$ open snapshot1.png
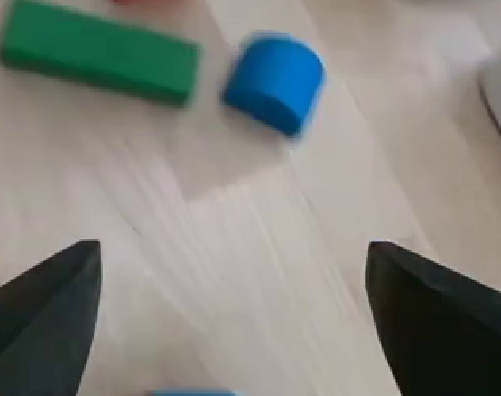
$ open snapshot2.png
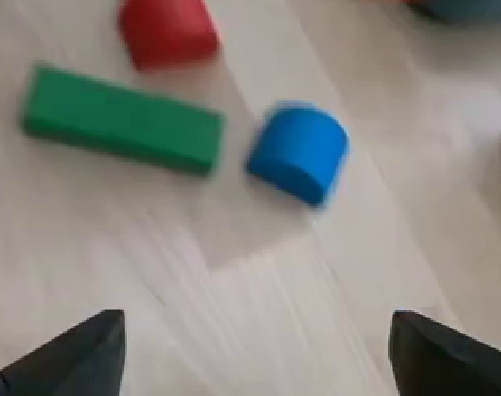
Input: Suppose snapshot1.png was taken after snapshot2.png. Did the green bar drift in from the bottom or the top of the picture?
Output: The bottom.
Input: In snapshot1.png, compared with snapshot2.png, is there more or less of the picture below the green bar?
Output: More.
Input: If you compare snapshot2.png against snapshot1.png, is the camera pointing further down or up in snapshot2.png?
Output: Up.
